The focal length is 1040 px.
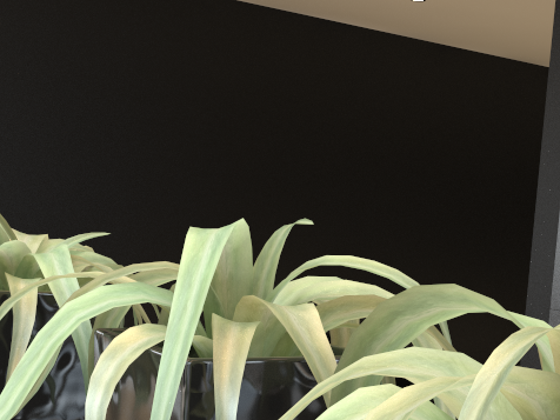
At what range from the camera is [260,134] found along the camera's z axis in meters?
7.59

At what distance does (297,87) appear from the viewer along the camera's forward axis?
774 centimetres

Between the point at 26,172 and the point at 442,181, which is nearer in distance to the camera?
the point at 26,172

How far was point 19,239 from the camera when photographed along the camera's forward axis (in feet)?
3.59

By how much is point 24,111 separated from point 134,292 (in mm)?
6208

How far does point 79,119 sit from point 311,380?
6.38 metres

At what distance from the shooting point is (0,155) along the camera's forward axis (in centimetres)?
664

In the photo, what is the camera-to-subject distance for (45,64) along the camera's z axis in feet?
22.2

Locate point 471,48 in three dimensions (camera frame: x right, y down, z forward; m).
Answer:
(1.56, -1.30, 8.53)

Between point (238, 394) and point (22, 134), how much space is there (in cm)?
633

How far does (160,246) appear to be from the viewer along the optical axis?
7.22m

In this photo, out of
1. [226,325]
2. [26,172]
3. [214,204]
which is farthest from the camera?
[214,204]

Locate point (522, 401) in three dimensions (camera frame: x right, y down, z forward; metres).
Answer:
(0.09, 0.07, 0.39)

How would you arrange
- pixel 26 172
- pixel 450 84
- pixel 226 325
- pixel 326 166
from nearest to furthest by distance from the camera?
pixel 226 325 → pixel 26 172 → pixel 326 166 → pixel 450 84

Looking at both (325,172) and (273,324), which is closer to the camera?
(273,324)

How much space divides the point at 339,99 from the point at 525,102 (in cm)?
194

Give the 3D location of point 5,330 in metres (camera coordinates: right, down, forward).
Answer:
(-0.26, 0.11, 0.99)

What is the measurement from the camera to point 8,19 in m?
6.65

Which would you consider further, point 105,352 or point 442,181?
point 442,181

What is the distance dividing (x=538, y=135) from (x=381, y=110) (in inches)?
67.5

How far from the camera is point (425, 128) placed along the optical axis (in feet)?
27.5

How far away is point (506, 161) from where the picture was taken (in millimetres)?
8851

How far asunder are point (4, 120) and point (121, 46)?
92 centimetres
